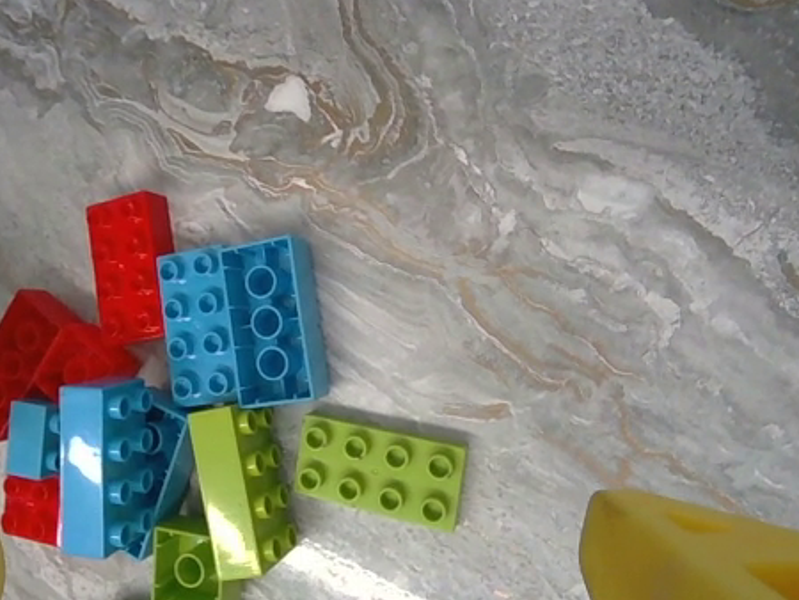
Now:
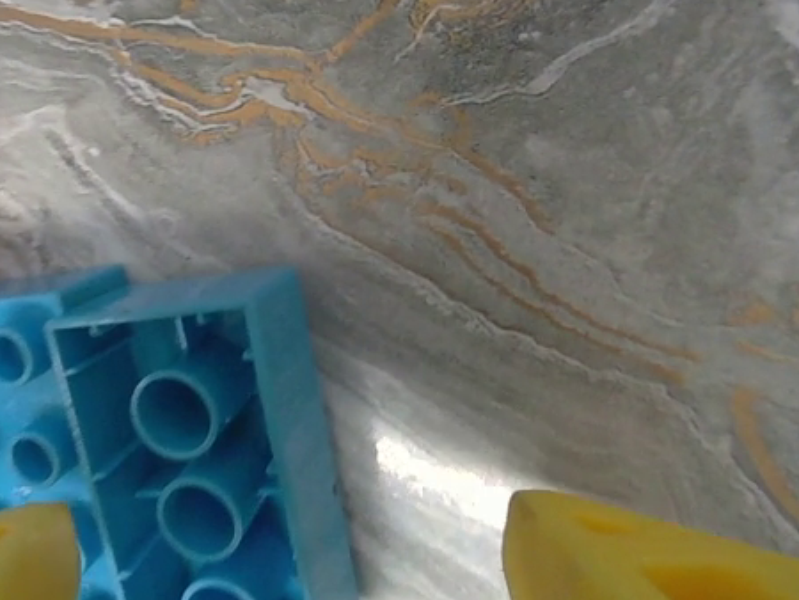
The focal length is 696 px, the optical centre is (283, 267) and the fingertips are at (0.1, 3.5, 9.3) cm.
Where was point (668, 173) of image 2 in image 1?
[431, 204]
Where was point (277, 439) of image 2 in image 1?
[297, 290]
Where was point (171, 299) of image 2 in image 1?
[262, 243]
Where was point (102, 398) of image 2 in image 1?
[234, 280]
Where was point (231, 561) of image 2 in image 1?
[278, 338]
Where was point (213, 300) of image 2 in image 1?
[277, 237]
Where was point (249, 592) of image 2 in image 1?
[283, 350]
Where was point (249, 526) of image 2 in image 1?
[285, 323]
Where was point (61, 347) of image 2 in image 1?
[223, 258]
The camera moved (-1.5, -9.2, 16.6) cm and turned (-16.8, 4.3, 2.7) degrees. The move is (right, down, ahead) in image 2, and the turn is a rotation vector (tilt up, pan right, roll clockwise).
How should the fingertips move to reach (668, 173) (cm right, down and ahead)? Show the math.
Same point in image 1: (431, 204)
Lens distortion: small
Without the rotation = (431, 204) rotated by (16.8, -4.3, -2.7) degrees = (377, -18)
Disparity in x = 377 - 668 = -291 px
Pixels from centre = 377 - 283 = 94 px
Depth = (focal length × move right - pixels from centre × move ahead) / disparity = (696 × (-1.5) - 94 × 16.6) / (-291) = (-1044 - 1560.4) / (-291) = -2604.4 / (-291) = 8.9 cm
Right of the camera = (x - centre x) × depth / focal length = (668 - 283) × 8.9 / 696 = 4.9 cm
Down from the camera = (y - centre y) × depth / focal length = (173 - 267) × 8.9 / 696 = -1.2 cm
Offset = (right, down, depth) - fingertips = (4.9, -1.2, 8.9) - (0.1, 3.5, 9.3) = (4.8, -4.7, -0.4) cm
Between the fingers? no
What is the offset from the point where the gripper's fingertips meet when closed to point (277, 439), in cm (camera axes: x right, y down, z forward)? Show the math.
Same point in image 1: (297, 290)
Lens distortion: small
Without the rotation = (297, 290) rotated by (16.8, -4.3, -2.7) degrees = (240, 82)
Disparity in y = 82 - 439 = -357 px
Pixels from centre = 82 - 267 = -185 px
Depth = (focal length × move down - pixels from centre × move ahead) / disparity = (696 × (-9.2) - (-185) × 16.6) / (-357) = (-6403.2 - (-3071)) / (-357) = -3332.2 / (-357) = 9.3 cm
Right of the camera = (x - centre x) × depth / focal length = (277 - 283) × 9.3 / 696 = -0.1 cm
Down from the camera = (y - centre y) × depth / focal length = (439 - 267) × 9.3 / 696 = 2.3 cm
Offset = (right, down, depth) - fingertips = (-0.1, 2.3, 9.3) - (0.1, 3.5, 9.3) = (-0.2, -1.2, 0.0) cm
Between the fingers? maybe
